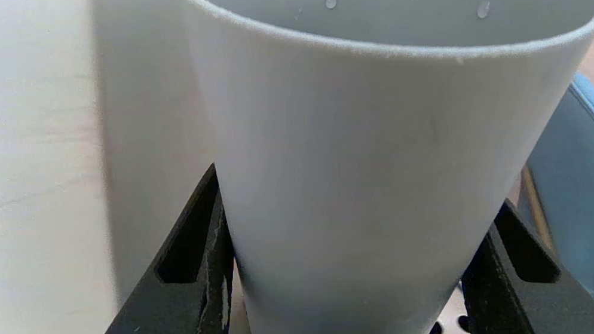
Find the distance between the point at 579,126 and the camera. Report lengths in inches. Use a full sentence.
The point at 579,126 appears at a camera distance of 31.5 inches.
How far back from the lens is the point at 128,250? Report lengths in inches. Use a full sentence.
Relative to the camera, the point at 128,250 sits at a depth of 5.1 inches.
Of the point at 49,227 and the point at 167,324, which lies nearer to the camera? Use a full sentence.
Of the two, the point at 49,227 and the point at 167,324, the one nearest the camera is the point at 167,324.
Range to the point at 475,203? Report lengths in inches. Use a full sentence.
The point at 475,203 is at a depth of 2.8 inches.
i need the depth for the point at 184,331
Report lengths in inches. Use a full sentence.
The scene depth at the point at 184,331 is 3.0 inches.
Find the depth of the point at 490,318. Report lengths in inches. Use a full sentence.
The z-distance from the camera to the point at 490,318 is 3.5 inches.
